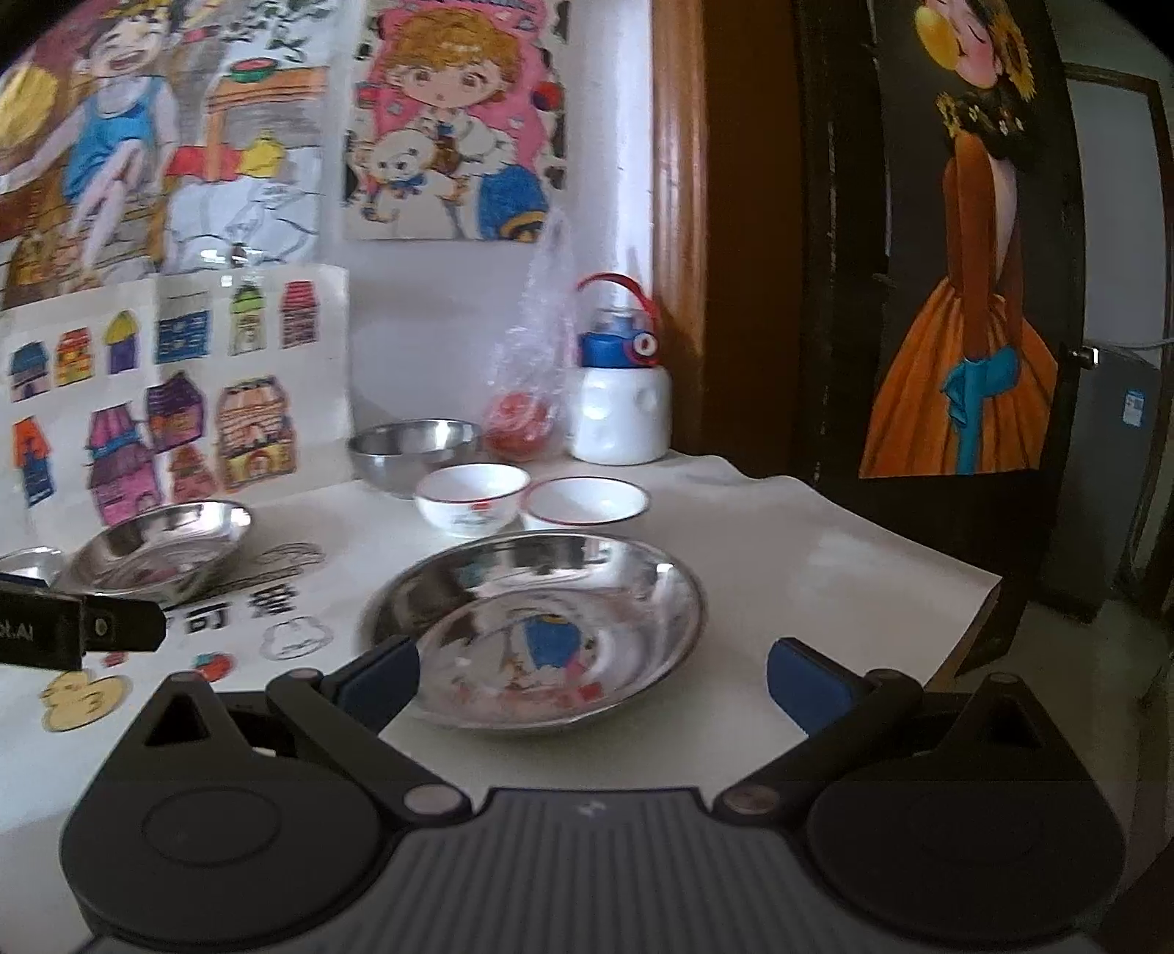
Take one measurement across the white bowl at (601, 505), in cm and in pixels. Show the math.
Actual span ≈ 8.6 cm
Edge pixels: (522, 501), (648, 506)
Span in pixels = √((648 − 522)² + (506 − 501)²) = 126 px
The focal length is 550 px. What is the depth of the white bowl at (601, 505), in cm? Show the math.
Depth = focal length × actual span ÷ span in pixels = 550 × 8.6 ÷ 126 = 37.5 cm
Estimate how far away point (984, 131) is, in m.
0.604
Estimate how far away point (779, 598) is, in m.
0.314
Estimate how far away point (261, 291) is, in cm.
40.0
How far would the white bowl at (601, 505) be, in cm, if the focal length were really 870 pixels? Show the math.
Depth = focal length × actual span ÷ span in pixels = 870 × 8.6 ÷ 126 = 59.4 cm
